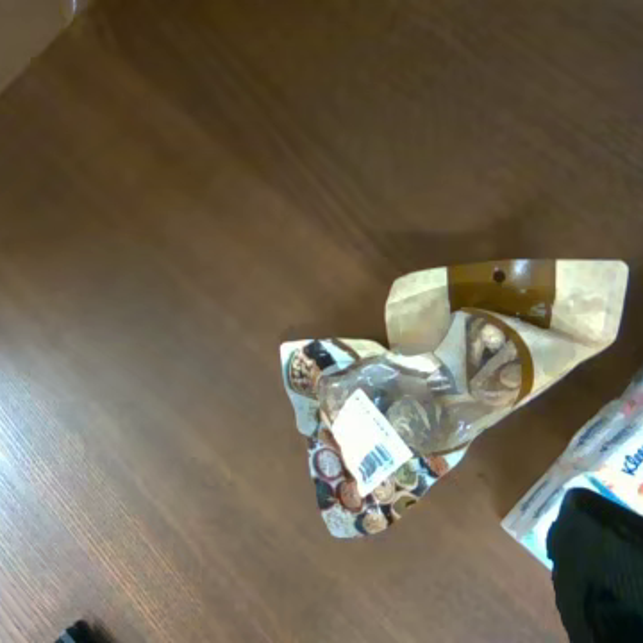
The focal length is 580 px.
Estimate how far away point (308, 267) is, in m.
0.422
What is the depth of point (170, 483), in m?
0.408
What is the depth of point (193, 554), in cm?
39.6
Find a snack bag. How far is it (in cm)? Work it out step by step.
Location: (499, 322)
Edge pixels: (309, 450), (626, 271)
Span in the image = √((626 - 309)² + (450 - 271)²) = 364 px
Real span ≈ 20.5 cm
Depth = focal length × real span / span in the image = 580 × 20.5 / 364 = 32.7 cm
